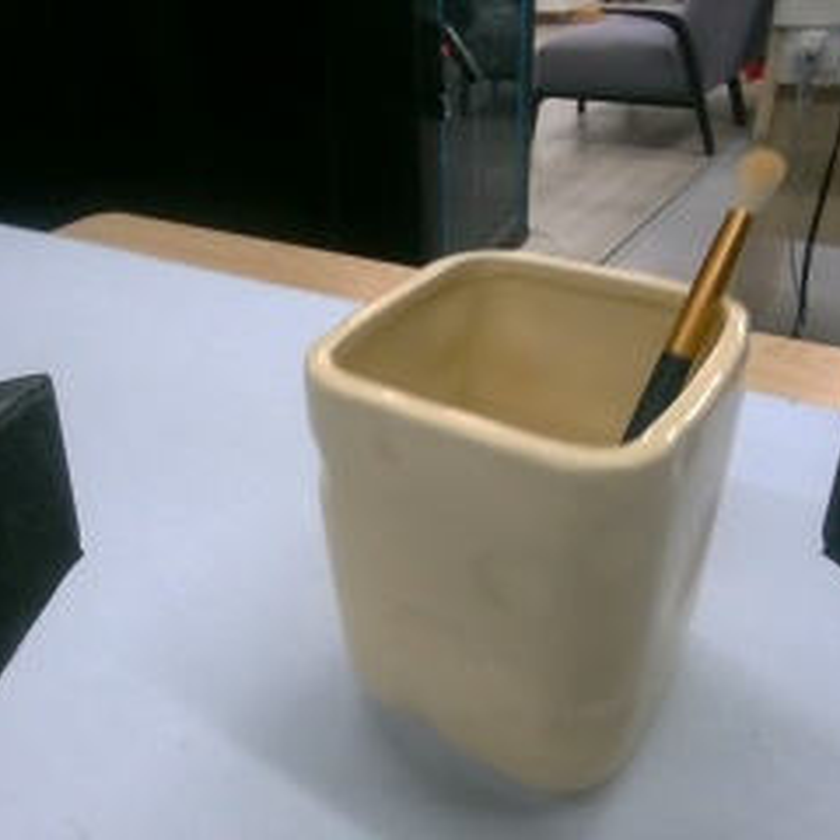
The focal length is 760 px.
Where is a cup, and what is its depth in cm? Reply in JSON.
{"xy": [512, 561], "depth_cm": 15.0}
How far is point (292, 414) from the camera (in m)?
0.357
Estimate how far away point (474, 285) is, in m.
0.212
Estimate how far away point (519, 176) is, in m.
2.111
